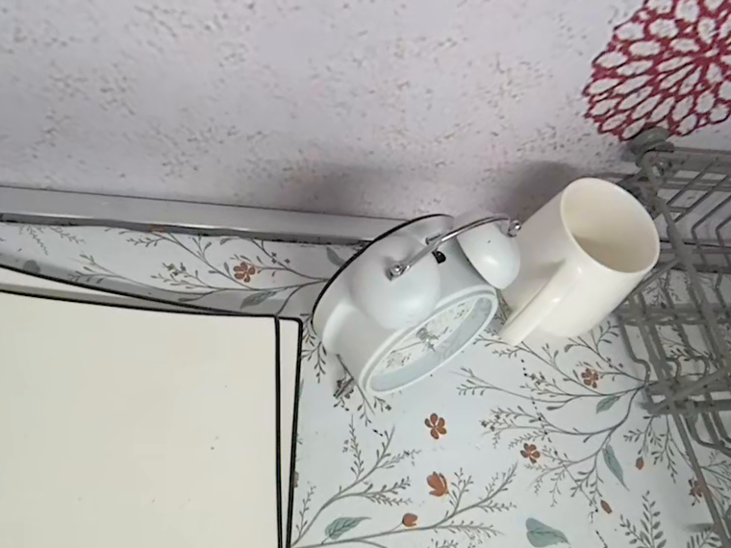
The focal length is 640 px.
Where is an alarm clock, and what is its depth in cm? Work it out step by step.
Position in the image: (405, 303)
Edge pixels: (340, 359), (508, 218)
Apparent size = sqrt((508 - 340)^2 + (359 - 218)^2) = 219 px
Physical size ≈ 12.5 cm
Depth = focal length * physical size / apparent size = 640 * 12.5 / 219 = 36.5 cm
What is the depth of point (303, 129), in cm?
45.6
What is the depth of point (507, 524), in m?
0.427
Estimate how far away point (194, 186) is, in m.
0.491
